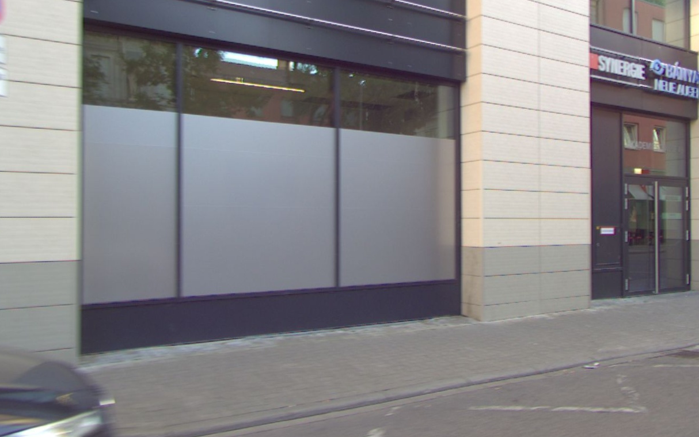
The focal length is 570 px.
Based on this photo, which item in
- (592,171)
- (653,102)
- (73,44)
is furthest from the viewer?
(653,102)

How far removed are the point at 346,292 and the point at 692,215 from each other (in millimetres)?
8804

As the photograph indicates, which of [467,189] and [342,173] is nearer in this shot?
[342,173]

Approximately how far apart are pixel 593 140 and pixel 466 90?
3657 mm

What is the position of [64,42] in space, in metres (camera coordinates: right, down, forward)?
(-2.88, -1.70, 5.62)

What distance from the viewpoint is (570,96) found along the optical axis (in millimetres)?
9789

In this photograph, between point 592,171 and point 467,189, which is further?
point 592,171

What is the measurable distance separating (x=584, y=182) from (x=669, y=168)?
424 centimetres

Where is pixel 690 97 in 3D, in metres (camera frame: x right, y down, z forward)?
(7.36, -2.51, 12.42)

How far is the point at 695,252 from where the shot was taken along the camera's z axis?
12404mm

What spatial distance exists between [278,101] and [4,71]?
40617mm

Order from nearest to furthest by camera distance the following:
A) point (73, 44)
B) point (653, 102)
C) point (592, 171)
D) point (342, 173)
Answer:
point (73, 44) < point (342, 173) < point (592, 171) < point (653, 102)

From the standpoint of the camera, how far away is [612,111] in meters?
11.0

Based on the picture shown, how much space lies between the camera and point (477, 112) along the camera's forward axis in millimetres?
8663

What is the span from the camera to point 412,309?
28.1 ft

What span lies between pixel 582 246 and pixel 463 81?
3.54 meters

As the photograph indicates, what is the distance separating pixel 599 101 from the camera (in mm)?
10928

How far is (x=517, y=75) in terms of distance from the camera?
29.9 ft

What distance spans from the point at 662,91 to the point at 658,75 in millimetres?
550

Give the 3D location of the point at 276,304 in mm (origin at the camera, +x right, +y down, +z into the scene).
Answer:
(-949, 1072, 7382)

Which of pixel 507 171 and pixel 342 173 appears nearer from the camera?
pixel 342 173

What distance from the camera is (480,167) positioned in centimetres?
867

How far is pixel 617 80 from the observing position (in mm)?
10978
